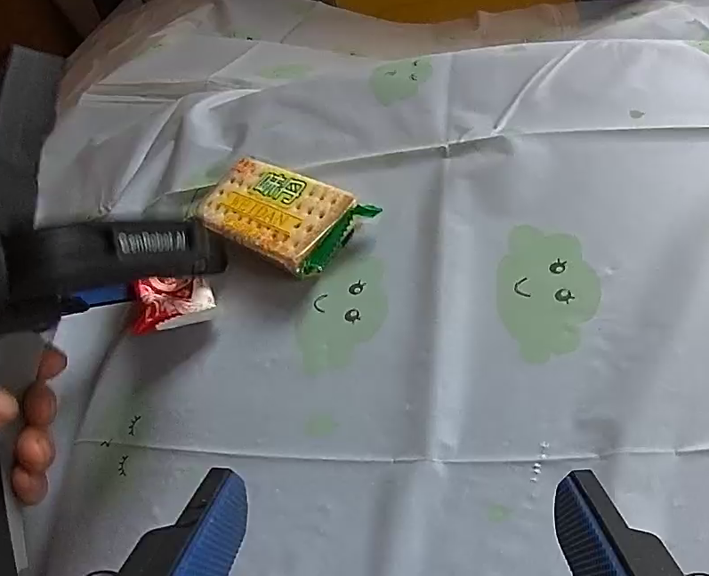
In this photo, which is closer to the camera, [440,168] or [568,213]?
[568,213]

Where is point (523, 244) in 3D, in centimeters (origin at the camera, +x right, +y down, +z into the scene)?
(7.5, -2.0, 23.6)

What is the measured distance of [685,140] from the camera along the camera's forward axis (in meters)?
0.23

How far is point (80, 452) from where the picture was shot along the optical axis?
10.15 inches

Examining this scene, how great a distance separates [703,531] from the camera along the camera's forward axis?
14.4 cm

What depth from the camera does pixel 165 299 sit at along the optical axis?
0.27 metres

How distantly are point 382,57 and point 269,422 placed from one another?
0.55 metres

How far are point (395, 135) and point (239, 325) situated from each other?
0.452 ft

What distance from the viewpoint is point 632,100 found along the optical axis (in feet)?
0.86

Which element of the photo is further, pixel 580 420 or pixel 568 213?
pixel 568 213

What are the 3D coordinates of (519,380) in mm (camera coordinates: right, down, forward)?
(63, 35, 201)

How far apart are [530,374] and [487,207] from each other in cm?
8.9

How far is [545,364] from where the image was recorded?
20.1 cm

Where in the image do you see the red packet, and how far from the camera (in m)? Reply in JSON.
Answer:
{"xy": [173, 304], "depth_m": 0.264}

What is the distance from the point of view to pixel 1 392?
0.14 m

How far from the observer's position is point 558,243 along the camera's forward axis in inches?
9.04

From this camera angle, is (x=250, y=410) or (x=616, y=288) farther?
(x=250, y=410)

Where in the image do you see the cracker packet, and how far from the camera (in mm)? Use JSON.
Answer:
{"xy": [279, 213], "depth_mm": 272}

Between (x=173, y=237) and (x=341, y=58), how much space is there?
0.46 meters
